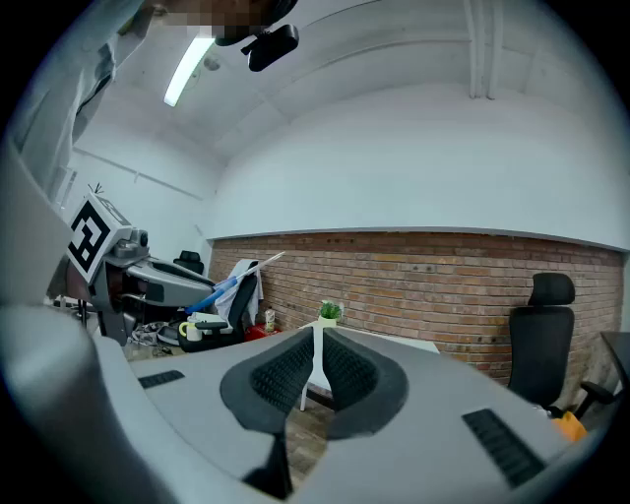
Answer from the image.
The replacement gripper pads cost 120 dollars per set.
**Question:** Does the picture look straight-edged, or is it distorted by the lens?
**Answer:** Distorted, with a fisheye look

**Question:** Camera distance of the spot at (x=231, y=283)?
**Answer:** 0.18 m

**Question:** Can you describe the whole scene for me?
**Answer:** This is a wide fisheye view of an indoor room with white upper walls and a band of brick below. A gripper with dark, textured fingers fills the foreground, with a small green plant visible just beyond it. There is a black office chair on the right, and on the left a cluttered area with equipment and a black-and-white square marker.

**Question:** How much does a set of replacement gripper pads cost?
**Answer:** 120 dollars

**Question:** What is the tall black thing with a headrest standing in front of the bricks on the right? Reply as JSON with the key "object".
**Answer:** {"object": "office chair"}

